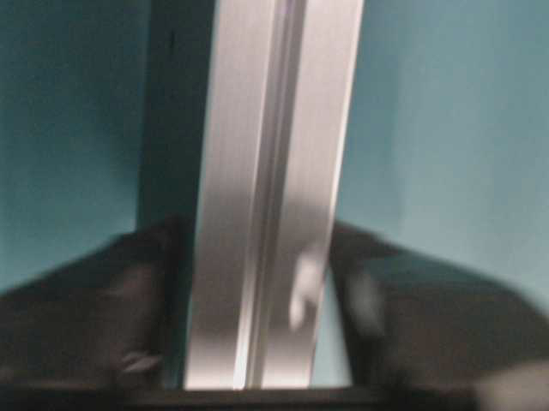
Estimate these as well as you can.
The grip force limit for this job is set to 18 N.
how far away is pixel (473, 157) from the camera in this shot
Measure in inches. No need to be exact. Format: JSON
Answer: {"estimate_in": 7}
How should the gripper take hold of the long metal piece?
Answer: Squeeze its two long sides evenly.
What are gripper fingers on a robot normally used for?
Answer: They are used to grasp and hold objects.
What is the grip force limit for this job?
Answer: 18 N
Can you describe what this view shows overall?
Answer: A long, shiny silver metal bar with a groove down its length runs up the middle of the view. Blurry dark shapes sit on either side near the bottom, probably the gripper's fingers. The background is a plain teal surface, with a darker strip along the left of the bar.
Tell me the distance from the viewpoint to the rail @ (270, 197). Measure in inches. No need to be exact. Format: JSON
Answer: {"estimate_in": 5}
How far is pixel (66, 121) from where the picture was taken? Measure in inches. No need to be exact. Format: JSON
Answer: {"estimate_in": 7}
